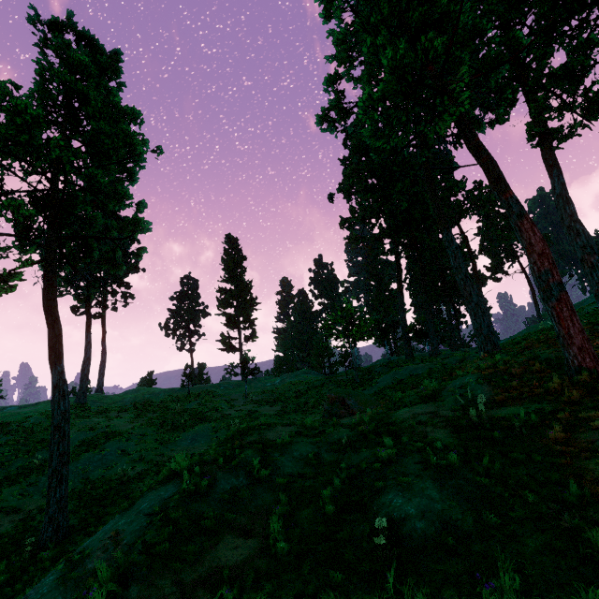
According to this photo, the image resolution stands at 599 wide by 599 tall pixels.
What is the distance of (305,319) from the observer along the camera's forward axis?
63938 millimetres

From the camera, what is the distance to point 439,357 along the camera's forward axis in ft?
89.2

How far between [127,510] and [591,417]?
442 inches

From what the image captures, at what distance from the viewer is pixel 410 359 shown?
29031 millimetres

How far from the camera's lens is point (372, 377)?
27.6 meters

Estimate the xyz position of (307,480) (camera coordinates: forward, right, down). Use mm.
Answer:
(7668, 204, 4637)

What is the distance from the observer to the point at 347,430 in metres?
9.62

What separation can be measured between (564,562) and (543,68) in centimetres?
3114

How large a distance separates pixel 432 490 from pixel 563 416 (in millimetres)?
3659

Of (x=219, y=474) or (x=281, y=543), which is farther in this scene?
(x=219, y=474)

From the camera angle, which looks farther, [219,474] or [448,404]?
[448,404]

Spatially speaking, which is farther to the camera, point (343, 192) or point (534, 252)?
point (343, 192)

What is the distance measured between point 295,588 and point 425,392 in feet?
28.1

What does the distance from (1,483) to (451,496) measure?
77.2 ft

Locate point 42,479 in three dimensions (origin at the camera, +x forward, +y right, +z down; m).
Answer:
(16.45, -14.11, 9.90)

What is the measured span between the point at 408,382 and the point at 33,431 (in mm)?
27873

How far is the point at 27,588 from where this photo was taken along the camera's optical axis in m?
7.85

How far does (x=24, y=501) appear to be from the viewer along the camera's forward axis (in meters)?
15.1

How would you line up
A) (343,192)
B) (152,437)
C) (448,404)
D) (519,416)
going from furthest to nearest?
1. (343,192)
2. (152,437)
3. (448,404)
4. (519,416)

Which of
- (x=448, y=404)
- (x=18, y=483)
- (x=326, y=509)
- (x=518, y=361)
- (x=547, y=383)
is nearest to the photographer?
(x=326, y=509)

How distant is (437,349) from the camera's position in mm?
28281

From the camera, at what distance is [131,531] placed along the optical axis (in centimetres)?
675

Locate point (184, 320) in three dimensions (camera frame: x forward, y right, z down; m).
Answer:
(53.91, -20.64, 3.79)
